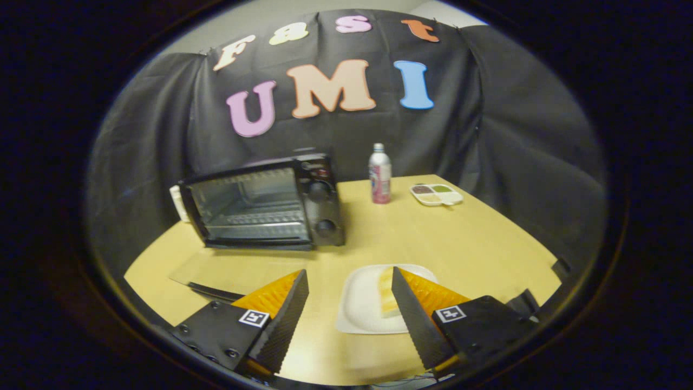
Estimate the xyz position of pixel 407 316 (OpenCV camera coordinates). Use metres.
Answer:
(0.037, 0.084, 0.088)

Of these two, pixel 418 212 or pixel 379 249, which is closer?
pixel 379 249

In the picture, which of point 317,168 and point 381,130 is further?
point 381,130

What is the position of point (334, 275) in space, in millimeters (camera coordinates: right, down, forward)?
(-26, 140, 271)

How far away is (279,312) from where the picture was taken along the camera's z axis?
0.241 feet

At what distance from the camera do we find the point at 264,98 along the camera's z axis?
593 mm

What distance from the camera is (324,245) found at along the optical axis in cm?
32.6

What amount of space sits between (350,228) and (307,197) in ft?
0.559

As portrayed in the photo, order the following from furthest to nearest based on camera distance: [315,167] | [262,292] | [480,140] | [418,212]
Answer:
[480,140] > [418,212] > [315,167] > [262,292]

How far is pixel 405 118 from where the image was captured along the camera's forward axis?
0.642m

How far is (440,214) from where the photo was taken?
43.5cm

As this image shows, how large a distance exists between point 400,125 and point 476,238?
0.578m

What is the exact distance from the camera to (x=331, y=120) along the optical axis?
25.60 inches

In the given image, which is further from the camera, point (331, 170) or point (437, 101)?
point (437, 101)

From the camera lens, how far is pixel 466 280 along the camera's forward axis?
0.219m

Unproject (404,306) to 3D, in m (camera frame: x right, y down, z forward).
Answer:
(0.037, 0.082, 0.097)

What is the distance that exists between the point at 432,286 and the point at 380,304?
0.141 meters

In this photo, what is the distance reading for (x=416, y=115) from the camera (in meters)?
0.631

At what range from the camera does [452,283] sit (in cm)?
22.2

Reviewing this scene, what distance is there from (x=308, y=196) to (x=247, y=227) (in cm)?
19.9

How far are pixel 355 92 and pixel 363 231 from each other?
614mm

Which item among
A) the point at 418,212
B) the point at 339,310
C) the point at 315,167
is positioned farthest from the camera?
the point at 418,212

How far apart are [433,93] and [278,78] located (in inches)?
27.11
